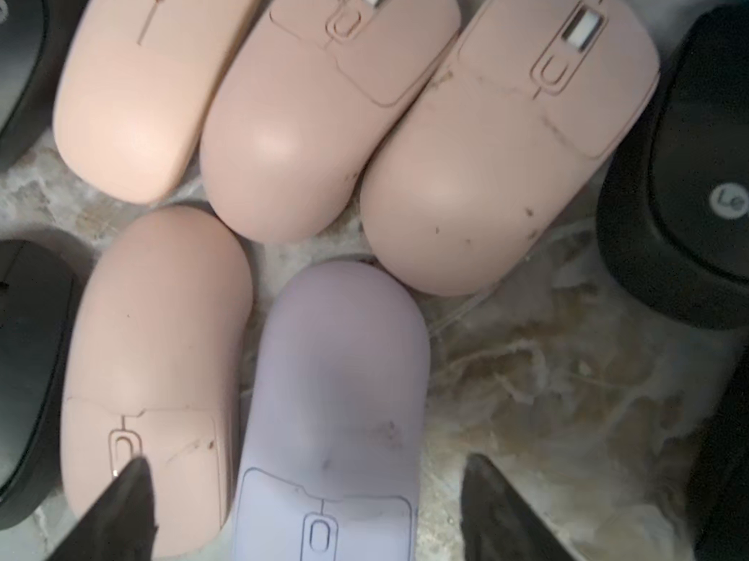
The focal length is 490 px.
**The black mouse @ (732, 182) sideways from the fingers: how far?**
Best guess: 0.120 metres to the right.

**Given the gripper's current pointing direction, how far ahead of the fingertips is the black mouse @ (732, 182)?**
Something like 0.065 metres.

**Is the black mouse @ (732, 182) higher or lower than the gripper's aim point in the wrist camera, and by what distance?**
Should be 0.033 metres up.

